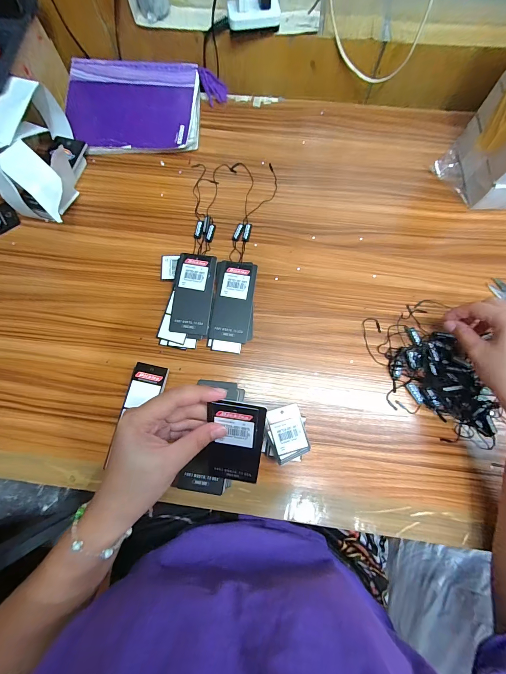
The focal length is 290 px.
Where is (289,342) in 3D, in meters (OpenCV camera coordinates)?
(0.047, 0.008, 0.376)

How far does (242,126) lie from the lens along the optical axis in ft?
1.53

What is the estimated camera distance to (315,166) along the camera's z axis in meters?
0.45

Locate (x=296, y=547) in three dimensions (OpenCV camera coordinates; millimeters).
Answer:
(48, 233, 324)

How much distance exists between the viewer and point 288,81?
47.8cm

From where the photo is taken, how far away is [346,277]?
39.4cm

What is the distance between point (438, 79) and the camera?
448mm

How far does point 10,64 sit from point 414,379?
641 mm

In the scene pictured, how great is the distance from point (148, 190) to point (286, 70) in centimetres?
29.2

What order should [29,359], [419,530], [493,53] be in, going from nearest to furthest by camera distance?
[419,530], [29,359], [493,53]

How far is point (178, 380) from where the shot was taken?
1.203 ft

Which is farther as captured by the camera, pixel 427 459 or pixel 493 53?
pixel 493 53

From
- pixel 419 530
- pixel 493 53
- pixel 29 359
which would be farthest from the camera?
pixel 493 53

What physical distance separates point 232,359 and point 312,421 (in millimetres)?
123

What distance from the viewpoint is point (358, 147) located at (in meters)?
0.46

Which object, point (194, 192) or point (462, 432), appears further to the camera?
point (194, 192)

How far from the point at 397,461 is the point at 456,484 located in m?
0.07

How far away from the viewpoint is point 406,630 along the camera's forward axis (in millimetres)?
752

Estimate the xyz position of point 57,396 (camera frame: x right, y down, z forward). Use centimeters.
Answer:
(-24.1, 7.3, 36.1)

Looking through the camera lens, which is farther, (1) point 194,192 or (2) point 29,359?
(1) point 194,192

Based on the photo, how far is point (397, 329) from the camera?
37.3 centimetres

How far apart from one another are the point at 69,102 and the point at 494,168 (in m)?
0.62

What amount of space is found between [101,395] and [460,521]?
437mm
